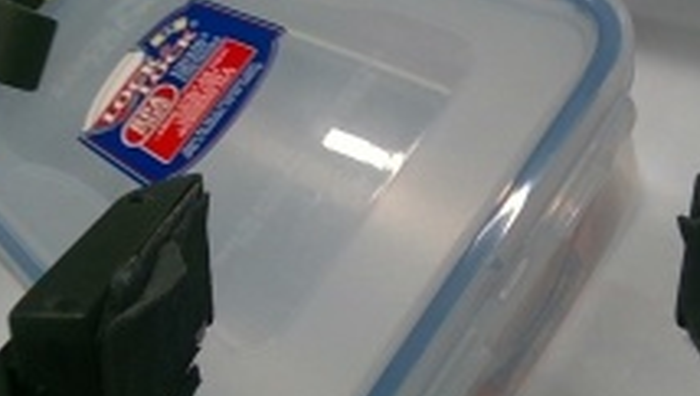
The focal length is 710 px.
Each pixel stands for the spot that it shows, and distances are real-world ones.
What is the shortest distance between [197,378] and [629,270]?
5.03 inches

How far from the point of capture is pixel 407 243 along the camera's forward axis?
13.4 centimetres

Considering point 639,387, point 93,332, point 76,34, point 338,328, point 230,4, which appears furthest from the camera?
point 76,34

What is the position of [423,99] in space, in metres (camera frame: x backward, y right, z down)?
(-0.146, 0.015, -0.020)

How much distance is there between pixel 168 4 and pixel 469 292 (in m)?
0.129

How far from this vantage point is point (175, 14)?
19.9 cm

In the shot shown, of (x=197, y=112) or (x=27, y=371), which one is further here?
(x=197, y=112)

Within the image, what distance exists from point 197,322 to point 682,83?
0.164 m

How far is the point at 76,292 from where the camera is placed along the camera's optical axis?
7.1 cm

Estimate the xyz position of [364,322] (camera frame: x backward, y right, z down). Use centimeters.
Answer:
(-13.0, 0.3, 2.3)

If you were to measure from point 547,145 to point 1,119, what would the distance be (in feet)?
0.554

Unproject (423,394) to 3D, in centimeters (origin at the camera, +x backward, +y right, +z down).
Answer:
(-12.4, 1.3, 3.4)

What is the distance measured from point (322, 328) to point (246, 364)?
16 millimetres

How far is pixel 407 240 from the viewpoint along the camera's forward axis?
0.134 meters

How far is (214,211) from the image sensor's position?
0.157m

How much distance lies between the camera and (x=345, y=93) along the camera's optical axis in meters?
0.156

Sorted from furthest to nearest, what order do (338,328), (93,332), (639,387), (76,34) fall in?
(76,34) > (639,387) > (338,328) > (93,332)

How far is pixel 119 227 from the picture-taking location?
0.084 meters

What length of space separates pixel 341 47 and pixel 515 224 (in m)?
0.061

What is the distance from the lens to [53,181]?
0.192 meters

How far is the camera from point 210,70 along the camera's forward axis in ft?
0.588

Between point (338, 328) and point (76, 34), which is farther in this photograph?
point (76, 34)

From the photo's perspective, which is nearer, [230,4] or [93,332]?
[93,332]
